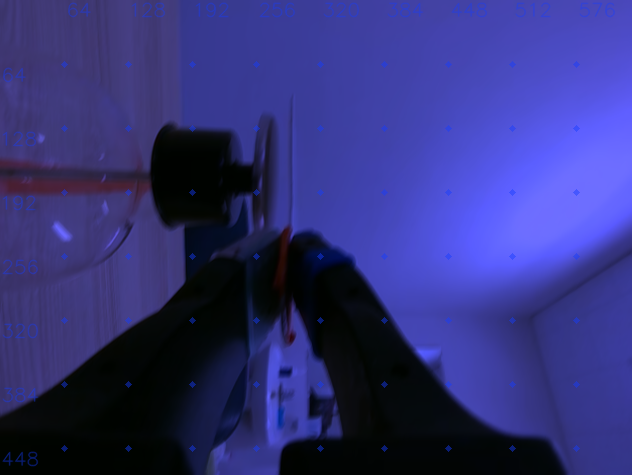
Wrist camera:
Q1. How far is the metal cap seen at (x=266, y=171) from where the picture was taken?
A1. 132 mm

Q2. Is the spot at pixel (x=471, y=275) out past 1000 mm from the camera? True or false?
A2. True

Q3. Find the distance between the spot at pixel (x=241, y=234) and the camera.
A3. 631 mm

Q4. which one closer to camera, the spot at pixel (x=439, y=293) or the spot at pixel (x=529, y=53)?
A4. The spot at pixel (x=529, y=53)

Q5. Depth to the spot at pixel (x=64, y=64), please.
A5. 268 mm

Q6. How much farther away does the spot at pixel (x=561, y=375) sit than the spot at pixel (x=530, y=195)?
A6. 855 mm

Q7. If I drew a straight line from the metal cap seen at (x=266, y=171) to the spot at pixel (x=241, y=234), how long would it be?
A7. 509 mm

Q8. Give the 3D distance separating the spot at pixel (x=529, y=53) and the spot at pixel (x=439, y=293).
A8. 1673 mm

